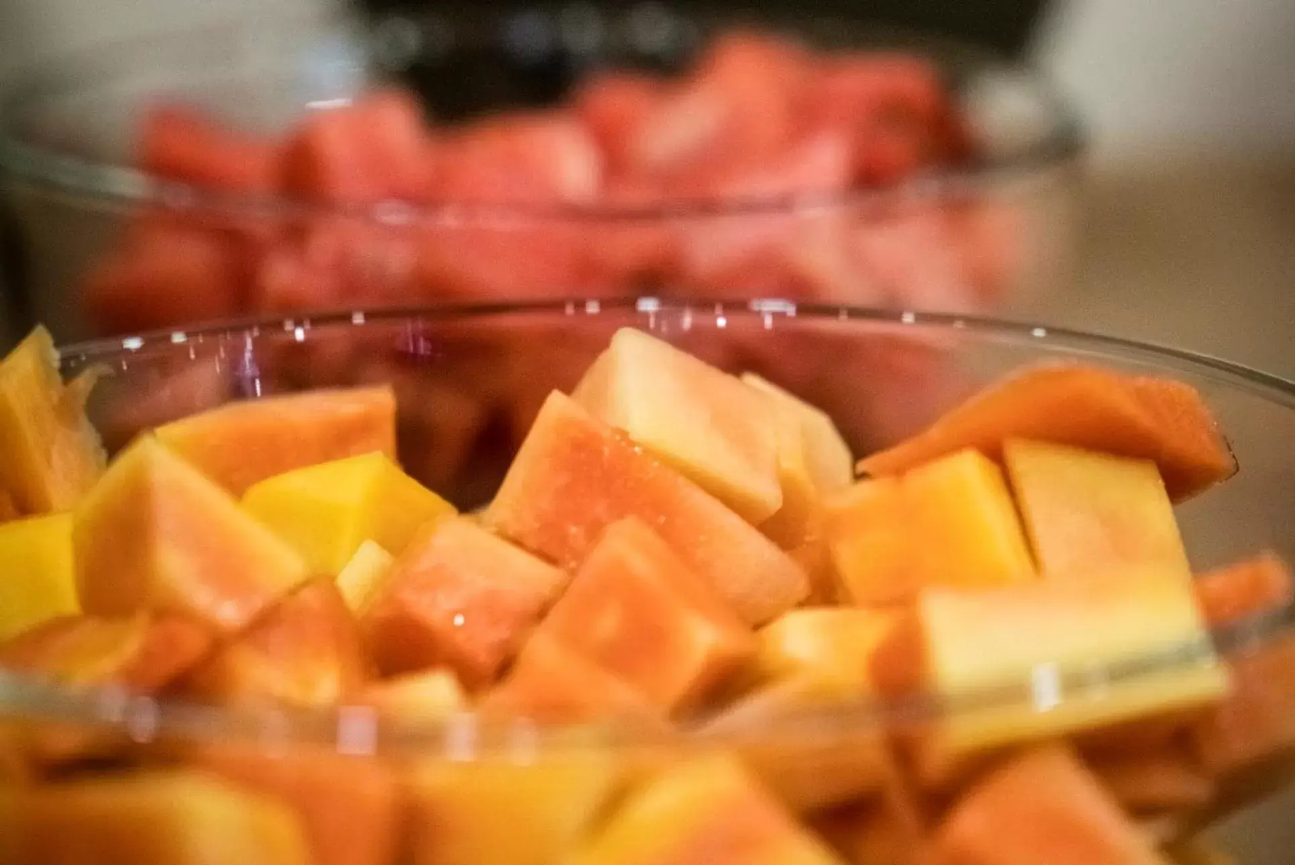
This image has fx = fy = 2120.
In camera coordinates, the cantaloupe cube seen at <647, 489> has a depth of 30.8 cm.
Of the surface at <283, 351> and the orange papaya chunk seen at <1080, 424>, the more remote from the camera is the surface at <283, 351>.
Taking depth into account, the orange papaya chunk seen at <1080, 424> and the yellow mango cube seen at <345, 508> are 10.9 cm apart.
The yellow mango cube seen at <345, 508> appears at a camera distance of 31.8 cm.
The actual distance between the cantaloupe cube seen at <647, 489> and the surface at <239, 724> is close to 8.9 cm.
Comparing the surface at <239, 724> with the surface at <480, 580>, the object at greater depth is the surface at <480, 580>.
